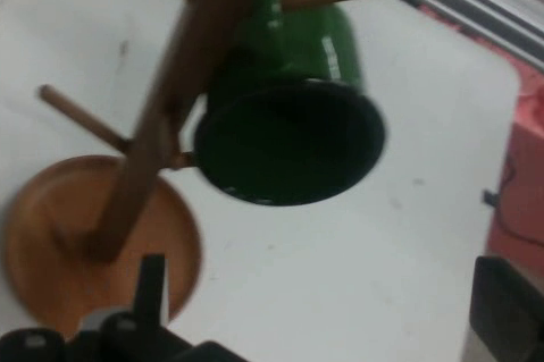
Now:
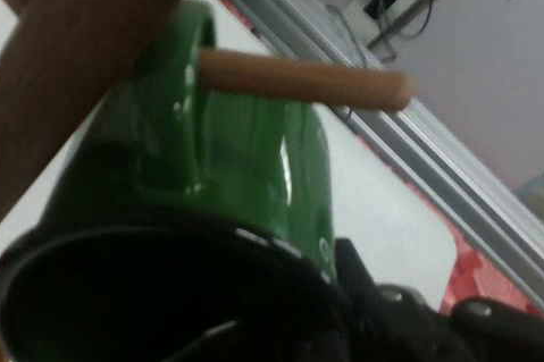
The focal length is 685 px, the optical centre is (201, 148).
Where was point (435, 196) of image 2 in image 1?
[503, 42]
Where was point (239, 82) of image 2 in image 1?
[299, 3]
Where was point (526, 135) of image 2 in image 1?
out of view
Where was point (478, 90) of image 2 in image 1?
out of view
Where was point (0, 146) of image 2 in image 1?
[188, 68]
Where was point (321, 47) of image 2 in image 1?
out of view
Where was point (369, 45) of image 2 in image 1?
out of view
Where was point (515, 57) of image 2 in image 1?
out of view
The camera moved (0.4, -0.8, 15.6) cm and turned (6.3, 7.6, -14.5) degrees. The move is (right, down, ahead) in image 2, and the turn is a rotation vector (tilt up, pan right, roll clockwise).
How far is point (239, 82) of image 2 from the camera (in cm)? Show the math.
Same point in image 1: (299, 3)
Lens distortion: small
Without the rotation = (299, 3) rotated by (-6.3, -7.6, 14.5) degrees = (230, 98)
Shift in y = 98 - 82 = 16 px
Pixels from centre = 98 - 148 = -50 px
Depth = (focal length * move down - pixels from centre * move ahead) / shift = (685 * (-0.8) - (-50) * 15.6) / 16 = (-548 - (-780)) / 16 = 232 / 16 = 14.5 cm
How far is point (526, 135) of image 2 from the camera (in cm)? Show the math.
Same point in image 1: out of view, so can't triangulate
Estimated depth: about 101.9 cm
